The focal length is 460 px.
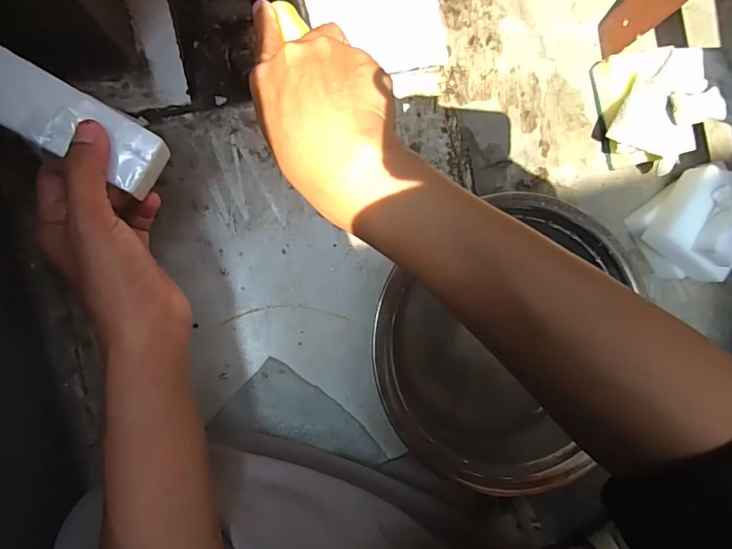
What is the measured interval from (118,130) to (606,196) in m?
0.419

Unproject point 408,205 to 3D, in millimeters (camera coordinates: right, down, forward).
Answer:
(19, -32, 214)

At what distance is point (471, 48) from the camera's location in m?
0.434

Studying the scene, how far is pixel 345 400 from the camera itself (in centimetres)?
41.4

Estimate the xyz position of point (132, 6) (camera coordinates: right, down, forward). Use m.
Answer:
(-0.192, -0.220, 0.383)

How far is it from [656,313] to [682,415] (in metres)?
0.039

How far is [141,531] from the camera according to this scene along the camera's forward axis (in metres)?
0.242

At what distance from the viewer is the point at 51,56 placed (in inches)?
14.05

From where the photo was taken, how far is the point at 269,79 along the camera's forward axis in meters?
0.254

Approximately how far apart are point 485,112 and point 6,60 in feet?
1.179

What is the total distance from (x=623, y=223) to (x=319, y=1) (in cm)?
35.2

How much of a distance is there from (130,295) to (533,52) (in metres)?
0.412

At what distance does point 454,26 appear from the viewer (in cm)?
43.2

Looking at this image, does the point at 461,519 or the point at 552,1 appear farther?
the point at 552,1

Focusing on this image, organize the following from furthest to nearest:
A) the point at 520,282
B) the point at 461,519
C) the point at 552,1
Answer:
the point at 552,1 → the point at 461,519 → the point at 520,282

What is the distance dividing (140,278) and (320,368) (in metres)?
0.199

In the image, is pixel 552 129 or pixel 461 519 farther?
pixel 552 129

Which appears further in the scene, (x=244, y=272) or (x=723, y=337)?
(x=723, y=337)

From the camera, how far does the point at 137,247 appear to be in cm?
25.4

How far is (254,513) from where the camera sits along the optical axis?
31.1 cm

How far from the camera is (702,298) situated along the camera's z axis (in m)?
0.468

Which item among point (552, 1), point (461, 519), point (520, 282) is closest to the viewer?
point (520, 282)

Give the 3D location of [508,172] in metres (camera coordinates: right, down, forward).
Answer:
(0.135, -0.097, 0.440)
